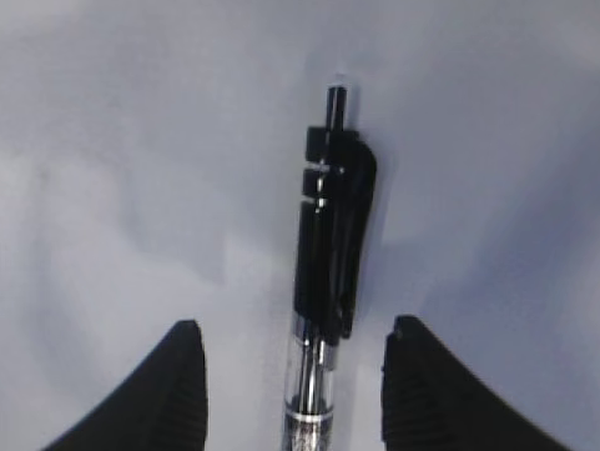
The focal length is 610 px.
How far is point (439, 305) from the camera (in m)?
0.144
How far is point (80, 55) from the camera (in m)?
0.149
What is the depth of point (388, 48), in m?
0.136
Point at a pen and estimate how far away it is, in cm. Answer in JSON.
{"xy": [341, 165], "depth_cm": 13.1}
